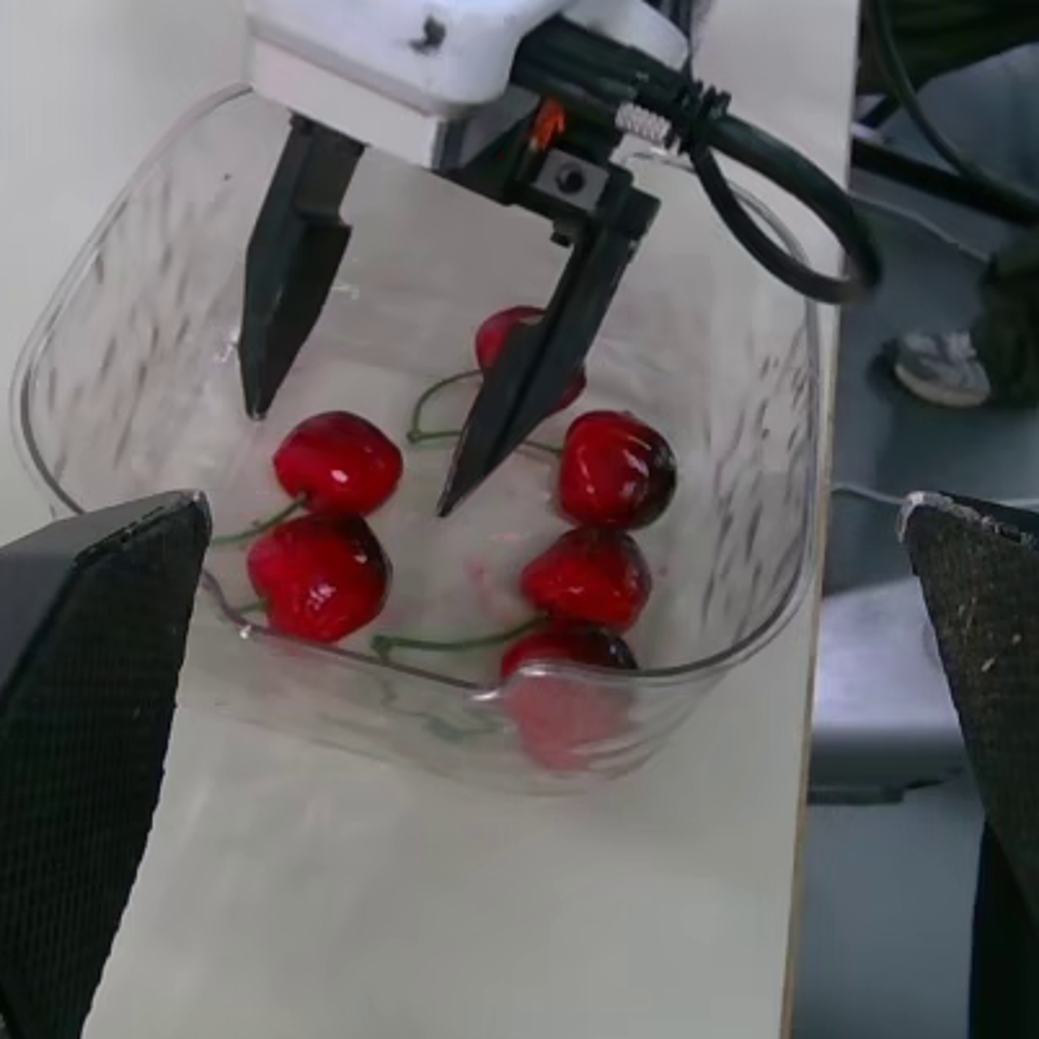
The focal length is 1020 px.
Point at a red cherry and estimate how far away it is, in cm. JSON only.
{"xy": [316, 567], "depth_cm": 23.0}
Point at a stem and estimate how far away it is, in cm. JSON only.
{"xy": [236, 538], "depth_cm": 25.5}
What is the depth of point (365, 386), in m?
0.292
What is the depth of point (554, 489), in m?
0.280
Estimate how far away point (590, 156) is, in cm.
19.8
